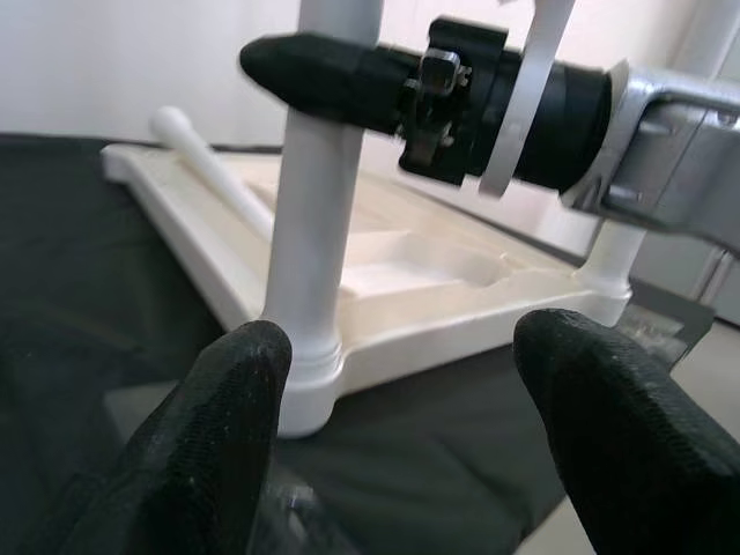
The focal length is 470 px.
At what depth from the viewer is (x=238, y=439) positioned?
0.230ft

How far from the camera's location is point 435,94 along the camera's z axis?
0.180 meters

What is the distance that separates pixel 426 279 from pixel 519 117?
1.045 ft

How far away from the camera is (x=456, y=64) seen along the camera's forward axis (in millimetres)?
168

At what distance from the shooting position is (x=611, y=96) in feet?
0.565

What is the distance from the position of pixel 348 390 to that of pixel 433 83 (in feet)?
0.634

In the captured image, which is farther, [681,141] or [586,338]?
[681,141]

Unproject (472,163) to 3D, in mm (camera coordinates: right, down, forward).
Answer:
(39, -46, 189)

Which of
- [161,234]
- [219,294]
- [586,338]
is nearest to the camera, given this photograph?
[586,338]

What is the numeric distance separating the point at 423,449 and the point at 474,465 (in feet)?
0.098

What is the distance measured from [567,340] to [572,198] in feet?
0.407

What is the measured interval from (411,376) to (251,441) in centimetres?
27.0

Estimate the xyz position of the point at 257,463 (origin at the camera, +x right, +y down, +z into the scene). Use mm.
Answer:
(-20, 31, 80)

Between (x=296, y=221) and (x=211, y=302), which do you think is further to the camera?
(x=211, y=302)

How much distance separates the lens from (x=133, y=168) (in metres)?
0.550

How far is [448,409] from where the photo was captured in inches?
12.25

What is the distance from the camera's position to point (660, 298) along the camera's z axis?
0.567m

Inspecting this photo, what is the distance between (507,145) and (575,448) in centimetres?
12.8

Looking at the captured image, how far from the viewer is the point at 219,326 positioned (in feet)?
1.138

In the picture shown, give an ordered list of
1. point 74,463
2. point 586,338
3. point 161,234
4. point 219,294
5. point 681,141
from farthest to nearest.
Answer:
1. point 161,234
2. point 219,294
3. point 74,463
4. point 681,141
5. point 586,338

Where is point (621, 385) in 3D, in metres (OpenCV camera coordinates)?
(0.036, 0.016, 0.069)

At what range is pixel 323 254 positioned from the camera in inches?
9.97

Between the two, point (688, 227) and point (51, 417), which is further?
point (51, 417)
